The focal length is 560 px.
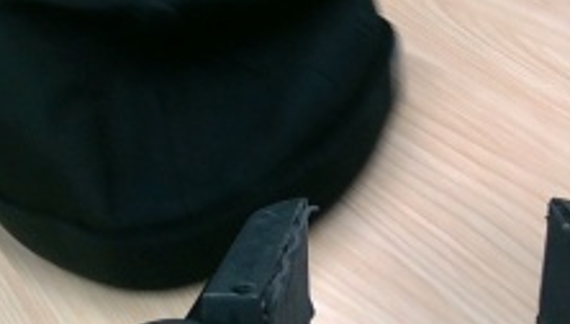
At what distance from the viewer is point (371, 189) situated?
25.7 centimetres

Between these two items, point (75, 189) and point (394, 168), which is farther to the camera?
point (394, 168)

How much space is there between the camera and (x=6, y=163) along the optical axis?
0.252m

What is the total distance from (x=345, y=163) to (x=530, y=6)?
0.209m

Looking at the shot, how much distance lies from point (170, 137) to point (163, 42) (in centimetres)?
4.5

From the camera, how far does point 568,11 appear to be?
1.151ft

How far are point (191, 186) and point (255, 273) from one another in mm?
148

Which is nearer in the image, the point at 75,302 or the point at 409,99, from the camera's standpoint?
the point at 75,302

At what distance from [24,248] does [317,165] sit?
0.136 m

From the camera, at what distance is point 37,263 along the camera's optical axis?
0.257 meters

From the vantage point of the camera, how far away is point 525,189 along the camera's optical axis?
241 millimetres

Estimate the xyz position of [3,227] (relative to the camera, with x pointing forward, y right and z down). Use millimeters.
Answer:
(277, -127, 31)

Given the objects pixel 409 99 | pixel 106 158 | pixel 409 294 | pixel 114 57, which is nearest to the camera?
pixel 409 294

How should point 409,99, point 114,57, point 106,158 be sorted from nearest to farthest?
point 106,158 → point 114,57 → point 409,99

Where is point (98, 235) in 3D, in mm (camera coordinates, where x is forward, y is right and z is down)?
(220, -68, 28)

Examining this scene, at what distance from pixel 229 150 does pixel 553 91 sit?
0.599 ft

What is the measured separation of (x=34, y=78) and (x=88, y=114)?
3.0 cm

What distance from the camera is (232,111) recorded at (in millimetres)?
241

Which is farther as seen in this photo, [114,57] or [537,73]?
[537,73]

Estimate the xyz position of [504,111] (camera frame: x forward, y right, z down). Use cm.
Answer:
(28.4, 11.6, -2.7)

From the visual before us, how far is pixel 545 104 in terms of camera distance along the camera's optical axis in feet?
0.930

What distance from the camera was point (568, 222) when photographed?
0.288ft

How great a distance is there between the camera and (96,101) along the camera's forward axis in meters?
0.247
